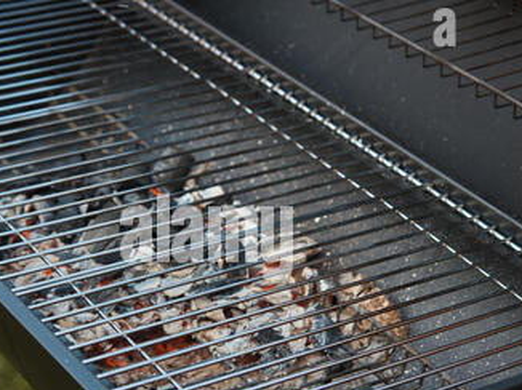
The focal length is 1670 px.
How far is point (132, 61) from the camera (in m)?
1.730
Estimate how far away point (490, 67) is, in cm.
139.5
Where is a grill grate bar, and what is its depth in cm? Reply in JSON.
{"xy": [333, 346], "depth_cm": 124.2}
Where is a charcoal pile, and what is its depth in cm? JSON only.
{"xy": [192, 304], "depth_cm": 143.5}
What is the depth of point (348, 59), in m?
1.556
